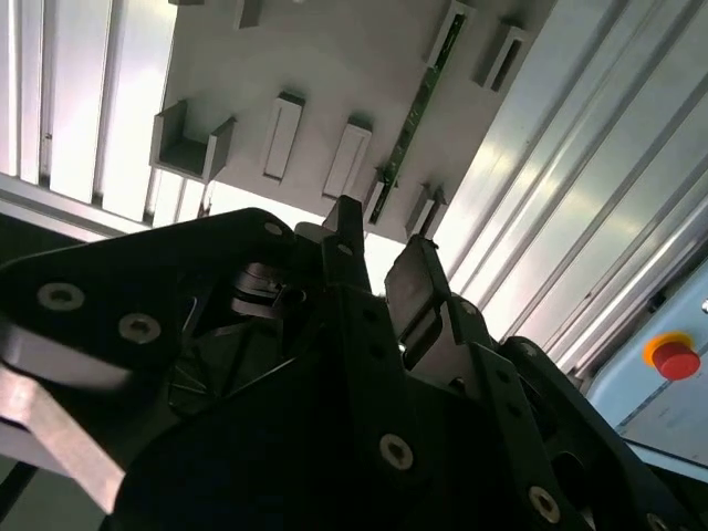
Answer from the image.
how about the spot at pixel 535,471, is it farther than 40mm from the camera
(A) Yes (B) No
(A)
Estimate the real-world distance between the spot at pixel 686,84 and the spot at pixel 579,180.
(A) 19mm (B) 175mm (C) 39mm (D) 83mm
(D)
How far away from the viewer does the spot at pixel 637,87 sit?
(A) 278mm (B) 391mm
(A)
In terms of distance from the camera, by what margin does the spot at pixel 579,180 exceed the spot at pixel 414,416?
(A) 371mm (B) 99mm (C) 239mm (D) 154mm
(C)
